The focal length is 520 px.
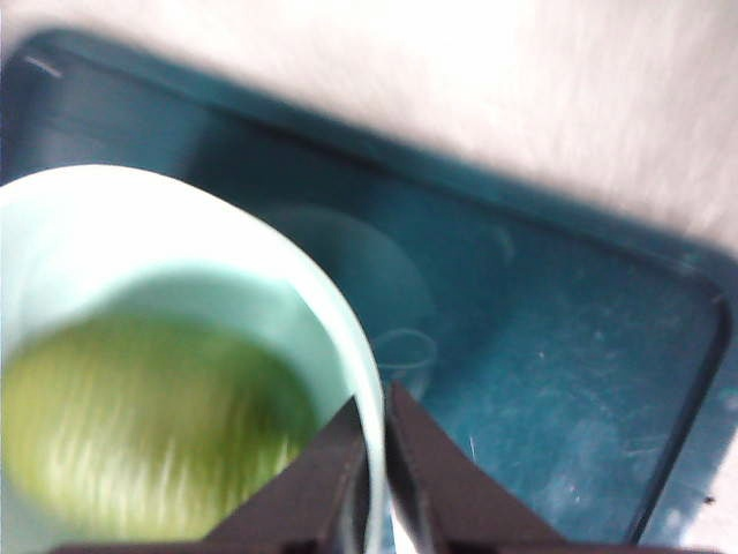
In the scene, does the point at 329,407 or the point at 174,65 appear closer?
the point at 329,407

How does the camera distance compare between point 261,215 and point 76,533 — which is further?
point 261,215

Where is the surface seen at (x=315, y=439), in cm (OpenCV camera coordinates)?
(-1.1, 3.0, 9.4)

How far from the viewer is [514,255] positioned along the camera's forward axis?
16.2 centimetres

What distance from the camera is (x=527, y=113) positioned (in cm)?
16.2

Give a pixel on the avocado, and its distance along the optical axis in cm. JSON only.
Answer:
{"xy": [140, 428], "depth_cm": 12.4}

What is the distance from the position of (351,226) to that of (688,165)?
104 millimetres

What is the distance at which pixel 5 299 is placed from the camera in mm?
128

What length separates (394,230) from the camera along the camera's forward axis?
16.8 cm

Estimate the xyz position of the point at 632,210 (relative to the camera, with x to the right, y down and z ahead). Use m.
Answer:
(0.077, -0.020, 0.158)

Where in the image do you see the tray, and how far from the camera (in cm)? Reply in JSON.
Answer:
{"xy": [554, 382], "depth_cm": 16.2}

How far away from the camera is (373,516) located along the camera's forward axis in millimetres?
102

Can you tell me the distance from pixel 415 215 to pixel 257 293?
0.057 metres

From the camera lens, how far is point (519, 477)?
166mm

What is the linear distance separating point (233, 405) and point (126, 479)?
0.028 meters

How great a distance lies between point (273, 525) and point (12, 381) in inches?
3.89

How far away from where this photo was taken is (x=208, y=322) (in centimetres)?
14.2

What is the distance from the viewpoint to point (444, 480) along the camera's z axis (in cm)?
7.9
